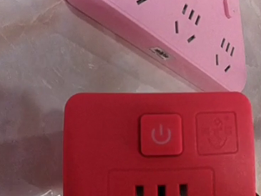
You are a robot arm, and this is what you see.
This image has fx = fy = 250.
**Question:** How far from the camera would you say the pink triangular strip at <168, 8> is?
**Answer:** roughly 5.6in

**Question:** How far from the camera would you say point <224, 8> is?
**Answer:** roughly 6.6in

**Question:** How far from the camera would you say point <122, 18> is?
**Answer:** roughly 5.2in

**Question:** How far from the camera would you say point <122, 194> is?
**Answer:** roughly 2.6in

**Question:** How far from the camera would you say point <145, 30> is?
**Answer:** roughly 5.4in

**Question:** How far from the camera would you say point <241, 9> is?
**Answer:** roughly 10.2in

